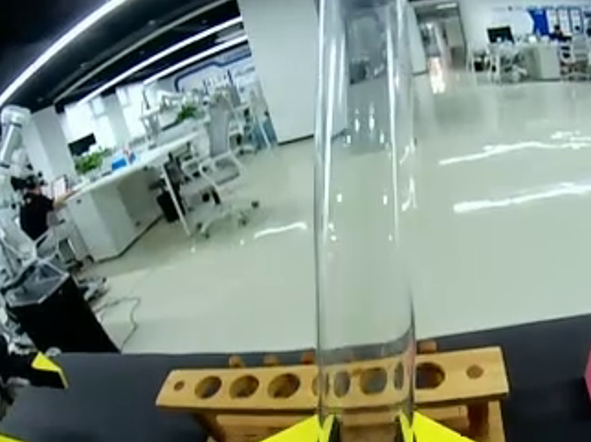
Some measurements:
Input: What's the camera depth reading for point (278, 142)? No need to be exact.
Output: The depth is 17 ft.
Input: From this vantage point, how far off is point (468, 140)? No need to be exact.
Output: Estimated at 11 ft.
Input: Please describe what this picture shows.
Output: A clear glass tube is held upright by a gripper with yellow tips in front of a wooden rack on a dark surface, with a bright office containing desks and chairs in the background.
Input: Depth to point (283, 153), please. No need to be exact.
Output: Roughly 16 ft from the viewpoint.
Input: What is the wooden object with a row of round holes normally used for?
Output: Holding test tubes upright
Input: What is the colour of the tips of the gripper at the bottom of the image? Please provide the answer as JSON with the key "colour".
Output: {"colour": "yellow"}
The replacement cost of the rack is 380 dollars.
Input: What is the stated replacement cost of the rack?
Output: 380 dollars
Input: Does the camera see the test tube at (367, 217) from a shorter distance than point (182, 406)? Yes or no?
Output: Yes
